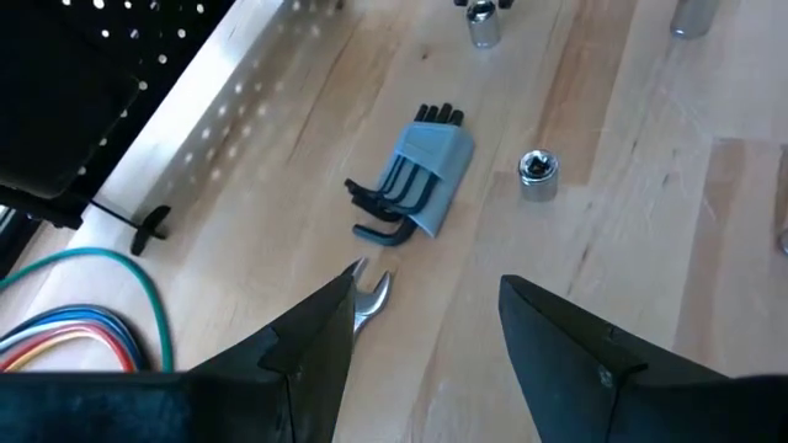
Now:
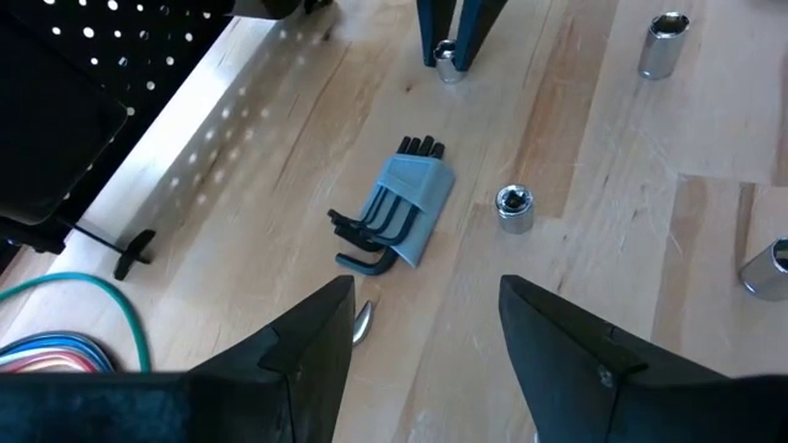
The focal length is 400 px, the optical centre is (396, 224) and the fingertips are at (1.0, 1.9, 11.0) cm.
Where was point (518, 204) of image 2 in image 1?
[541, 170]
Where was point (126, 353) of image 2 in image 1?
[146, 326]
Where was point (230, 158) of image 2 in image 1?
[244, 132]
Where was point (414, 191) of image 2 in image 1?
[432, 159]
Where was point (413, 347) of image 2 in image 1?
[432, 318]
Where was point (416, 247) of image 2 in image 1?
[435, 217]
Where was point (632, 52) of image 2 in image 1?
[664, 10]
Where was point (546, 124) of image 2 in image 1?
[570, 89]
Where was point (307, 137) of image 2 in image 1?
[320, 109]
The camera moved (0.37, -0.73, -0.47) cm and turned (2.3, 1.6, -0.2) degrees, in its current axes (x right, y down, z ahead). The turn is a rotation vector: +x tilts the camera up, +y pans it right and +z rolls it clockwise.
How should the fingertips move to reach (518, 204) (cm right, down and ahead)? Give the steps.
In image 1: (541, 170)
Lens distortion: small
With the camera's turn undone = (541, 170) rotated by (-2.3, -1.6, 0.2) degrees = (528, 187)
Shift in y = 187 - 204 = -17 px
Pixels from centre = 187 - 224 = -37 px
Depth = (focal length * move down - pixels from centre * move ahead) / shift = (400 * (-0.73) - (-37) * (-0.47)) / (-17) = (-292 - 17.39) / (-17) = -309.39 / (-17) = 18.2 cm
Right of the camera = (x - centre x) * depth / focal length = (518 - 396) * 18.2 / 400 = 5.6 cm
Down from the camera = (y - centre y) * depth / focal length = (204 - 224) * 18.2 / 400 = -0.9 cm
Offset = (right, down, depth) - fingertips = (5.6, -0.9, 18.2) - (1.0, 1.9, 11.0) = (4.6, -2.8, 7.2) cm
Is that point where the fingertips would close? no
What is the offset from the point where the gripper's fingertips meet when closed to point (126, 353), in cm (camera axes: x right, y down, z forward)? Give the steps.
In image 1: (146, 326)
Lens distortion: small
With the camera's turn undone = (146, 326) rotated by (-2.3, -1.6, 0.2) degrees = (127, 344)
Shift in y = 344 - 353 = -9 px, too small to triangulate
Estimated depth ~ 24.5 cm
Right of the camera ~ -16.8 cm
Down from the camera ~ 8.0 cm
Offset = (right, down, depth) - fingertips = (-16.8, 8.0, 24.5) - (1.0, 1.9, 11.0) = (-17.8, 6.1, 13.5) cm
Is that point where the fingertips would close? no
